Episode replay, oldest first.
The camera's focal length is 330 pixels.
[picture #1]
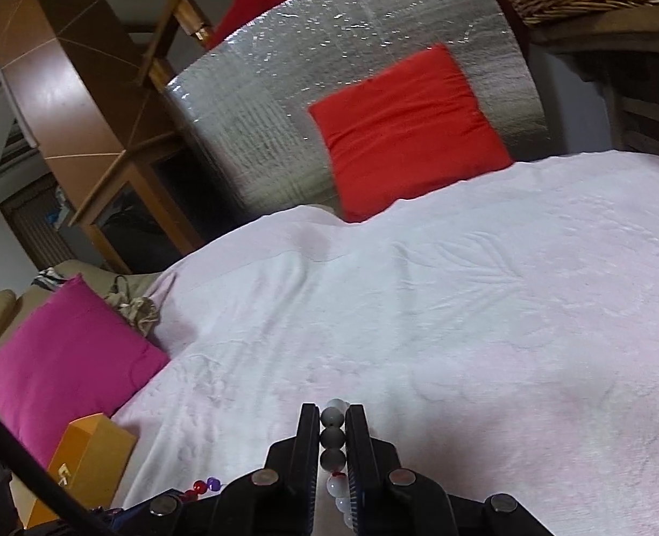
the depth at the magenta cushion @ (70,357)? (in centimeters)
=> 47.1 centimeters
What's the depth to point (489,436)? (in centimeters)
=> 16.2 centimeters
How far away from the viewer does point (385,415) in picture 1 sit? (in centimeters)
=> 21.5 centimeters
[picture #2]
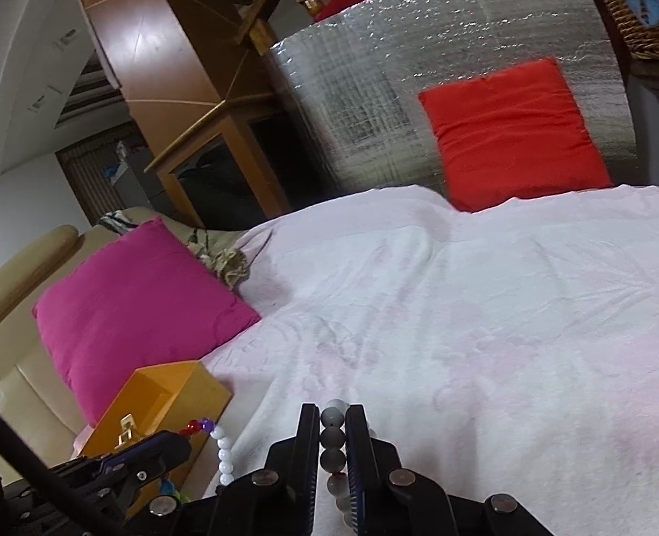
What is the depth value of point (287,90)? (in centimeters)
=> 93.1 centimeters
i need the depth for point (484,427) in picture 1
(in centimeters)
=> 16.8 centimeters
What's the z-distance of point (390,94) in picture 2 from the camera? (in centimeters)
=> 84.1 centimeters
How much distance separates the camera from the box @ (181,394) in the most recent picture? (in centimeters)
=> 30.6 centimeters
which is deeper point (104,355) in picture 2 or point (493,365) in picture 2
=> point (104,355) in picture 2
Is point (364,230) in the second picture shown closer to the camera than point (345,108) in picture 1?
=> yes
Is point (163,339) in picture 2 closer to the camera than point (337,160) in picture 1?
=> yes
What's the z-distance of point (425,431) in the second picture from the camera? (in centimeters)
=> 22.1 centimeters
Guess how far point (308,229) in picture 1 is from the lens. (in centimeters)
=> 59.2 centimeters
